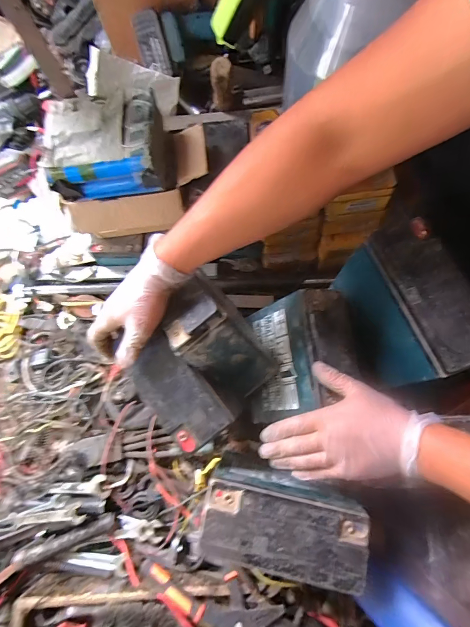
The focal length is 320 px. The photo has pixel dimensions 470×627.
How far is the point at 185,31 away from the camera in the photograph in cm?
57.5

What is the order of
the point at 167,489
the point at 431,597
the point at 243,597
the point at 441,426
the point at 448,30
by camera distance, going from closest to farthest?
the point at 448,30
the point at 441,426
the point at 431,597
the point at 243,597
the point at 167,489

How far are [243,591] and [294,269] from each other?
50.2 cm

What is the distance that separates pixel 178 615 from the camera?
0.42m

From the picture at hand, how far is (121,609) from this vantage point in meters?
0.43

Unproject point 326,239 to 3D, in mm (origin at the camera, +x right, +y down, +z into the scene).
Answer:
(158, -128, 559)

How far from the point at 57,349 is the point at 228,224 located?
0.45 m

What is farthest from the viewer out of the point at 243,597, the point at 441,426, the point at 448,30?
the point at 243,597

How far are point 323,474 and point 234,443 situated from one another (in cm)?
21.4

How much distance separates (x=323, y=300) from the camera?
17.51 inches

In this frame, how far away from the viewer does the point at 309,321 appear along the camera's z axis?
0.43 meters

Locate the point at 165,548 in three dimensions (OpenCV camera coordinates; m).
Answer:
(-0.109, 0.367, 0.505)

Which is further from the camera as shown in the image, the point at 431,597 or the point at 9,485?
the point at 9,485

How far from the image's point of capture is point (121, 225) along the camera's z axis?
0.50 meters

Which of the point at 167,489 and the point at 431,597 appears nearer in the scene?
the point at 431,597

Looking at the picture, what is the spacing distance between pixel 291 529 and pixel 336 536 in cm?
4.7

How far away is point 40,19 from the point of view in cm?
64.7

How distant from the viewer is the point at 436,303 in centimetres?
34.7

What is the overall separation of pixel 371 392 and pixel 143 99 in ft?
1.53

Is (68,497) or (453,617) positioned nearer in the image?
(453,617)

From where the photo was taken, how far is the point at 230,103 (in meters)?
0.53

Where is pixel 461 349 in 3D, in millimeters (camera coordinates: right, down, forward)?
(230, 37, 329)

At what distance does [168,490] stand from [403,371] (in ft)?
1.29
